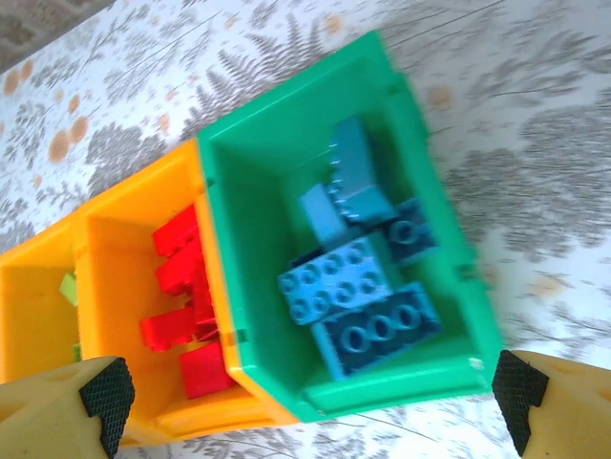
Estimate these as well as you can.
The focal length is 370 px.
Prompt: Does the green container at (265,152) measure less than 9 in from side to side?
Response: yes

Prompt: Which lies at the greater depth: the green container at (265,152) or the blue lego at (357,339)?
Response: the green container

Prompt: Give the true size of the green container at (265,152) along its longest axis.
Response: 7.1 in

